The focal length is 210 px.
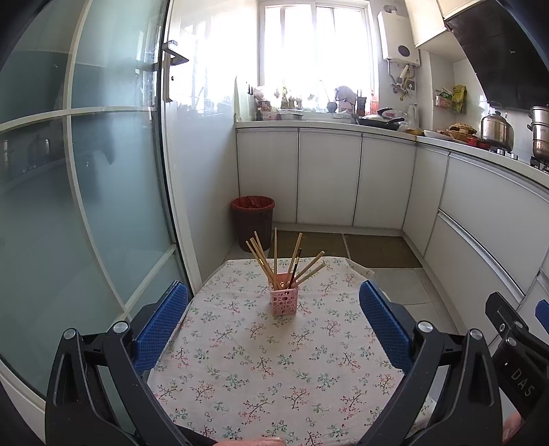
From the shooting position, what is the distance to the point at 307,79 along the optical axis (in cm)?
157.0

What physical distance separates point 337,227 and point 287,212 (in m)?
0.382

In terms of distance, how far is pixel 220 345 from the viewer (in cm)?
45.8

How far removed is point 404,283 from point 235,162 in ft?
4.152

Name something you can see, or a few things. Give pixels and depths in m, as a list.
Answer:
- pink perforated holder [283,297]: 0.529 m

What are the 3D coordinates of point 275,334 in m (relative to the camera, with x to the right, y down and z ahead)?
(0.000, 0.285, 0.497)

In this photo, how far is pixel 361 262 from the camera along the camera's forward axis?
1.196 metres

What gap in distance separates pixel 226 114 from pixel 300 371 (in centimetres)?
123.5

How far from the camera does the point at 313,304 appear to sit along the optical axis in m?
0.595

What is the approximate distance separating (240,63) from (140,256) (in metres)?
1.407

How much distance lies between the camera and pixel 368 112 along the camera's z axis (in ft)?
5.084

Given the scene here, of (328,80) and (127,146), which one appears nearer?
(127,146)

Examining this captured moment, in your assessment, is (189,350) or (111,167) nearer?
(111,167)

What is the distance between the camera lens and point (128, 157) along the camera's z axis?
33.9cm

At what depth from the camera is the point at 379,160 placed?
3.970 ft

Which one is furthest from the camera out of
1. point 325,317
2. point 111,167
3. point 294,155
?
point 294,155

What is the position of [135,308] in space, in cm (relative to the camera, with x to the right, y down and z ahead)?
(-29.6, 17.8, 35.3)

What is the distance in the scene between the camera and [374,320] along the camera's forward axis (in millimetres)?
89
